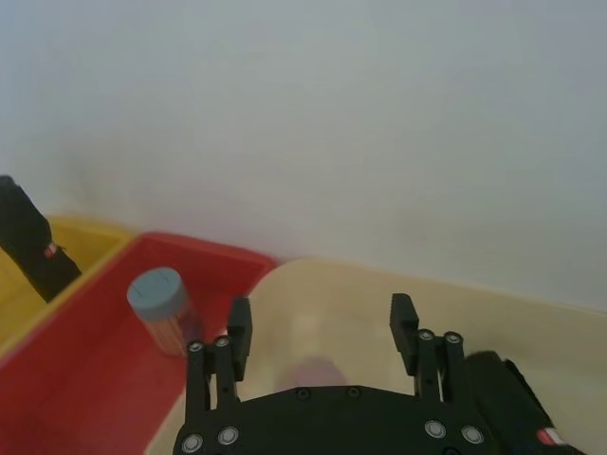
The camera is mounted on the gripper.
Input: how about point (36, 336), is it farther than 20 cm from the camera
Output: yep
